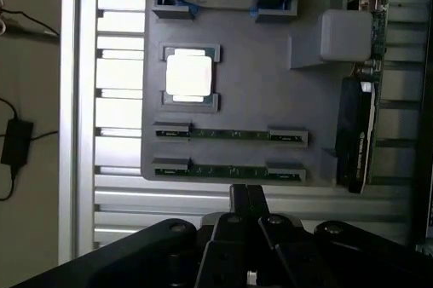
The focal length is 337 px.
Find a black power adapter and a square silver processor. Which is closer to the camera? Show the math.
Black power adapter: pixel (17, 142), depth ≈ 120.3 cm
Square silver processor: pixel (190, 76), depth ≈ 31.5 cm
Compare the depths: 31.5 < 120.3
Closer to the camera: square silver processor
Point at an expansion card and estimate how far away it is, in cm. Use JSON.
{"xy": [358, 130], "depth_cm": 25.9}
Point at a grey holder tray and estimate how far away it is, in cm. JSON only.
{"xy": [246, 87], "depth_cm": 32.7}
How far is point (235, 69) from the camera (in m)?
0.33
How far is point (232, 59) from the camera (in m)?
0.33
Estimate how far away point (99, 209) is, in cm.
34.8
